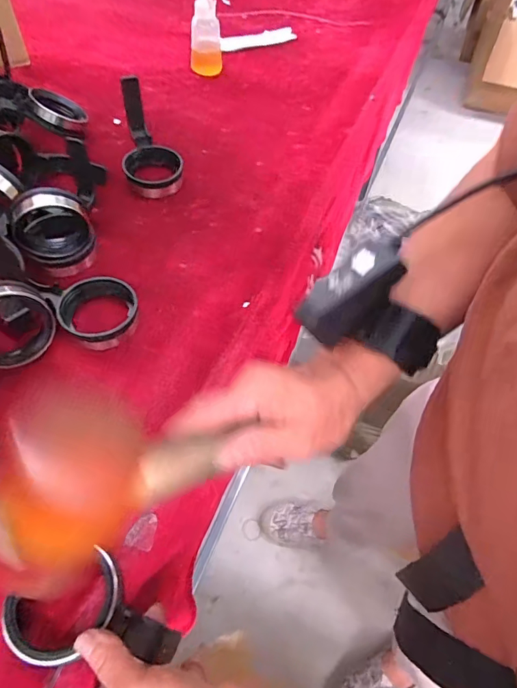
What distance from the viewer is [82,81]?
712mm

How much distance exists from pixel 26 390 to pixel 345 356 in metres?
0.26

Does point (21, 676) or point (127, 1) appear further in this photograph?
point (127, 1)

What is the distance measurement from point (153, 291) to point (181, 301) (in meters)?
0.03

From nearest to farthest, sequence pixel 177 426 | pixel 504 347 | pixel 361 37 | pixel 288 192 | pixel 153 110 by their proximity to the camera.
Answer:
1. pixel 504 347
2. pixel 177 426
3. pixel 288 192
4. pixel 153 110
5. pixel 361 37

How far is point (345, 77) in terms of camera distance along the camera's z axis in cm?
75.4

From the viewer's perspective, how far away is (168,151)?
1.808ft

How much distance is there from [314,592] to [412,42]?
117.1cm

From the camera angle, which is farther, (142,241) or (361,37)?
(361,37)

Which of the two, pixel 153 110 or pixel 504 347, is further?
pixel 153 110

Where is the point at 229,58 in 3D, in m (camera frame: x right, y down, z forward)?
(-0.051, -0.496, 0.763)

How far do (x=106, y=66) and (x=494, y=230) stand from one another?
28.10 inches

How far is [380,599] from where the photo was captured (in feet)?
3.06

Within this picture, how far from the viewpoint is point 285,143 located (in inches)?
24.47

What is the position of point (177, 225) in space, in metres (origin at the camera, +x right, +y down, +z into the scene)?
(-0.096, -0.140, 0.517)

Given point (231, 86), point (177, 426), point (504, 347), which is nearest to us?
point (504, 347)

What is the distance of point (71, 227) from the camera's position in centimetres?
47.3

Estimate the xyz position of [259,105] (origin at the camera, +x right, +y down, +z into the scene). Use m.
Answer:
(0.002, -0.367, 0.677)

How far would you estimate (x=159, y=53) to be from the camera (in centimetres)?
74.1

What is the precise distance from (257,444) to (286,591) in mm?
813

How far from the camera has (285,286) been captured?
47.2 cm

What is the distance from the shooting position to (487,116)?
7.345 feet

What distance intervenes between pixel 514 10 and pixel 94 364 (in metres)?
2.49
